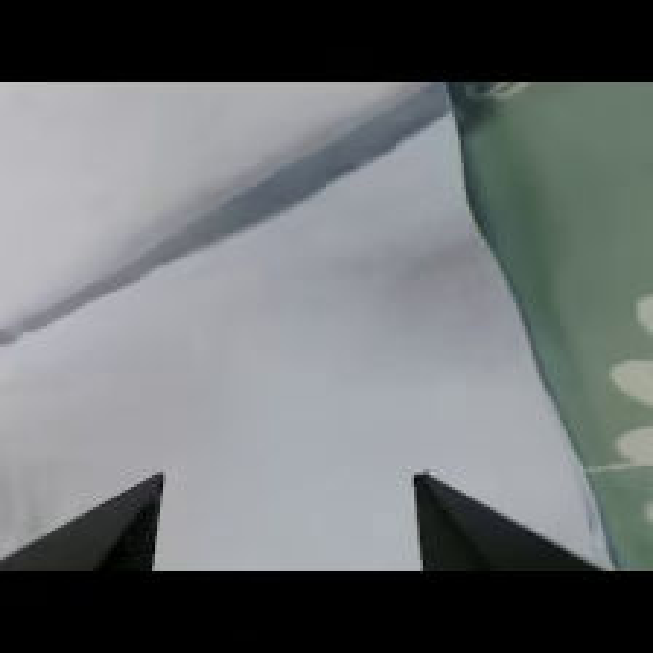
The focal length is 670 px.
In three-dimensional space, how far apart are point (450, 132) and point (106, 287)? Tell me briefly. Close to 0.186 meters.
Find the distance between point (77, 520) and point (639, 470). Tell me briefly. About 0.159 meters.
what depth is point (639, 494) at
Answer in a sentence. Point (639, 494) sits about 0.200 meters away.
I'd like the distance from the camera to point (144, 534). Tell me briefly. About 0.174 meters from the camera.
